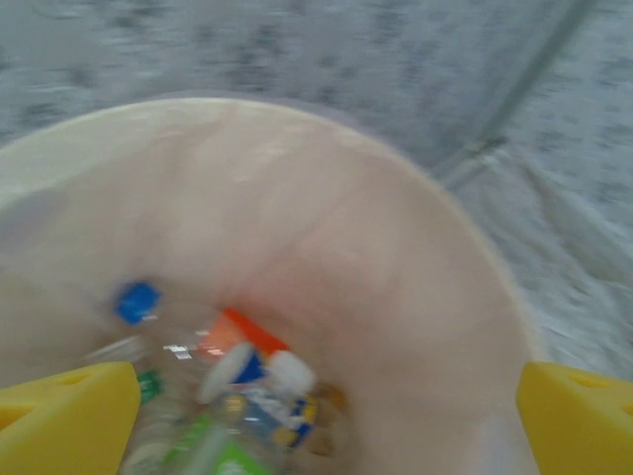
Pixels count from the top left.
From the camera's viewpoint, the closer of the surface at column 286, row 115 and the pale pink bin at column 396, row 257 is the surface at column 286, row 115.
The surface at column 466, row 362 sits 19.2 centimeters from the camera.
The z-distance from the camera to the surface at column 325, row 67 is 26.4 centimeters.
Looking through the camera, the surface at column 600, row 456 is about 6.6 centimeters away.
